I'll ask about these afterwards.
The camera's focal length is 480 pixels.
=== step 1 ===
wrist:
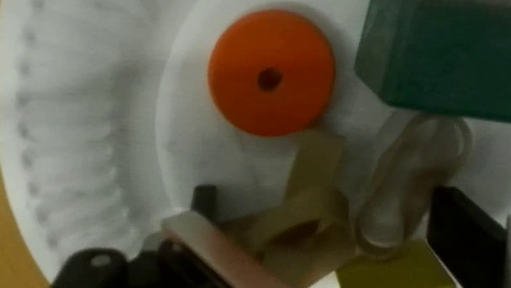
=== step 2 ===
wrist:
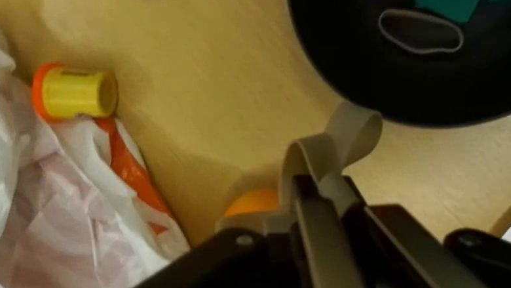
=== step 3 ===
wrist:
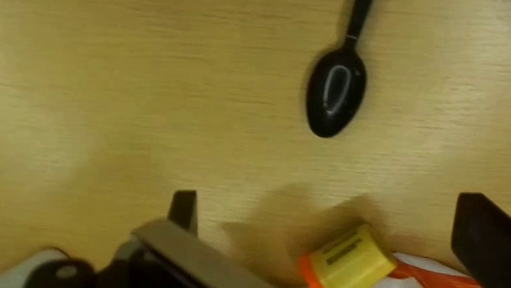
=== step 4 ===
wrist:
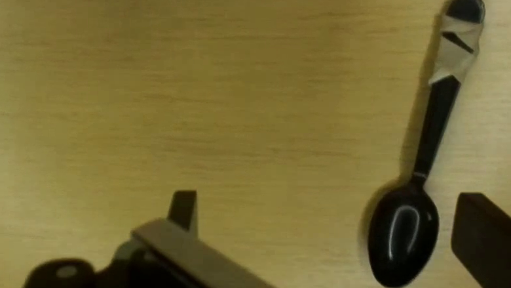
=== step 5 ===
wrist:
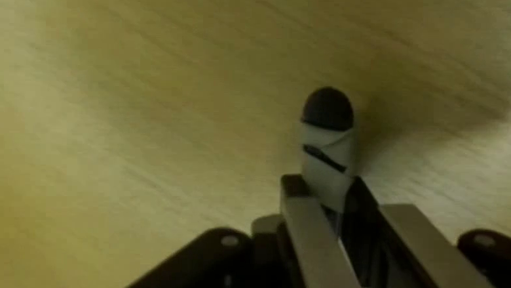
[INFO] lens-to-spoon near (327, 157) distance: 14.8 centimeters.
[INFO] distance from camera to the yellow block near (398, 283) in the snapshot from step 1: 15.4 centimeters.
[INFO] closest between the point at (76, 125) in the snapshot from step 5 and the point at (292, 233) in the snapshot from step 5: The point at (292, 233) in the snapshot from step 5.
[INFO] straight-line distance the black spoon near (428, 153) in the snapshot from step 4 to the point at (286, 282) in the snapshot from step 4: 11.7 centimeters.
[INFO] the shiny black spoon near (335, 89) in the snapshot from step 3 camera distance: 30.5 centimeters.
